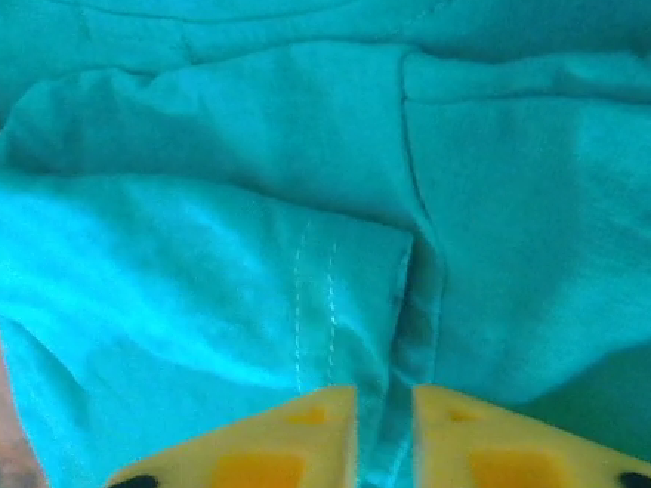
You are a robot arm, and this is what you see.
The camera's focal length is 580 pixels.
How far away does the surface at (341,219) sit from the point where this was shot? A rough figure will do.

4 inches.

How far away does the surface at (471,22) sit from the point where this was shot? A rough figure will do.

3 inches.

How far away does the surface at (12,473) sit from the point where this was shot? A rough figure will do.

14 inches.

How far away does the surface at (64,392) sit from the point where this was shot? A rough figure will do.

8 inches.

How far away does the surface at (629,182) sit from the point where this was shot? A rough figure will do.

3 inches.

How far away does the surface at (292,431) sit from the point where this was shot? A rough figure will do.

3 inches.

